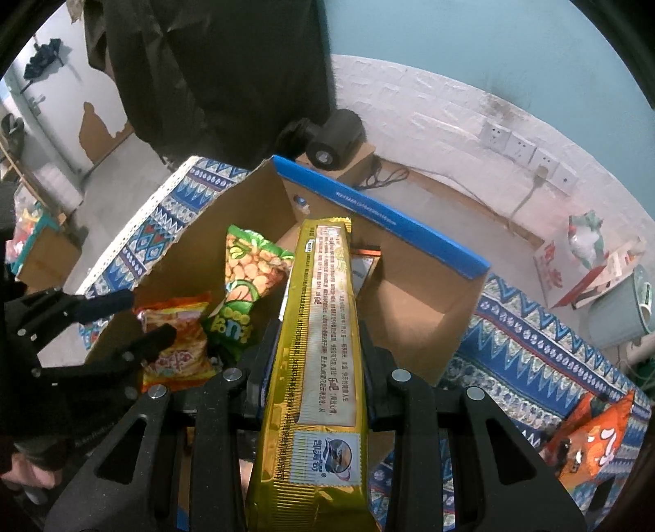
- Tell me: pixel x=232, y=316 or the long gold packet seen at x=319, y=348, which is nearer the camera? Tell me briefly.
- the long gold packet seen at x=319, y=348
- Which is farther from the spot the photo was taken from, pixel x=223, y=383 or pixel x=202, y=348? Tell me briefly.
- Pixel x=202, y=348.
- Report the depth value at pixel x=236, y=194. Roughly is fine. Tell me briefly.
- 9 inches or so.
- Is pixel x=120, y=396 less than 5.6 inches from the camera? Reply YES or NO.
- YES
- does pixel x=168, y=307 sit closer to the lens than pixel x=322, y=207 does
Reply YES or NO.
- YES
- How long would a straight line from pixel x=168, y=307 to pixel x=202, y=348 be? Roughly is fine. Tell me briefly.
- Just about 2 inches.
